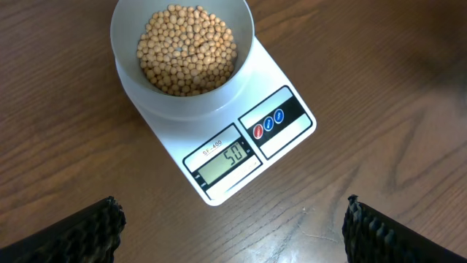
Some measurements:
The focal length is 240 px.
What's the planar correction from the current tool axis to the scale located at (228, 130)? 0.7 cm left, then 3.7 cm down
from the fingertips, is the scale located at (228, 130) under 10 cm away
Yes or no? no
